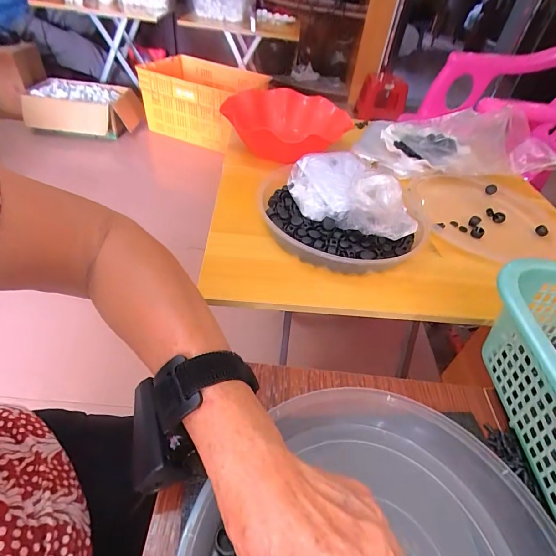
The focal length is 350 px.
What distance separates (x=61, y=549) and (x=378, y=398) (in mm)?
265

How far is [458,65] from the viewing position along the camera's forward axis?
117.8cm

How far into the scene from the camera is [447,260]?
1.576 feet

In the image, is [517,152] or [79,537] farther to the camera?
[517,152]

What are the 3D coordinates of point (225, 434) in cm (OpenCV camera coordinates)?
(-2.9, 8.5, 19.0)

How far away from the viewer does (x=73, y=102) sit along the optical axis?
1633 mm

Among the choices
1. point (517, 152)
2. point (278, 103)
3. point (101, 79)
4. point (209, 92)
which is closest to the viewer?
point (517, 152)

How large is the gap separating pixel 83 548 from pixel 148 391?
150 millimetres

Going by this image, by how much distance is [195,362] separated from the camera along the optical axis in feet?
0.705

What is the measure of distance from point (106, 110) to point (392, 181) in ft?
5.474

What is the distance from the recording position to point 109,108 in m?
1.646

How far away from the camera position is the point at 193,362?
21.4 cm

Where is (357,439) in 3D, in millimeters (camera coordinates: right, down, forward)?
(64, 130, 280)

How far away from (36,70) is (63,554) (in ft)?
6.911

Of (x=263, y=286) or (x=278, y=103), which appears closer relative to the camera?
(x=263, y=286)

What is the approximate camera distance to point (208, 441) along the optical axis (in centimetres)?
18.9

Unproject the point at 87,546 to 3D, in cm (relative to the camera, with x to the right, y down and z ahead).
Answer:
(-15.7, 22.0, 28.5)

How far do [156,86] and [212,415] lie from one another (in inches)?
70.80

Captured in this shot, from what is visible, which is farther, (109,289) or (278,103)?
(278,103)

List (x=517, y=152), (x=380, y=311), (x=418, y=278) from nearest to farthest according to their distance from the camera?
1. (x=380, y=311)
2. (x=418, y=278)
3. (x=517, y=152)

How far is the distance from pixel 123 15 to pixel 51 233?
192.0 cm

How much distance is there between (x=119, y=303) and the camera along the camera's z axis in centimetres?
23.5

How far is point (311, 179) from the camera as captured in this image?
482mm
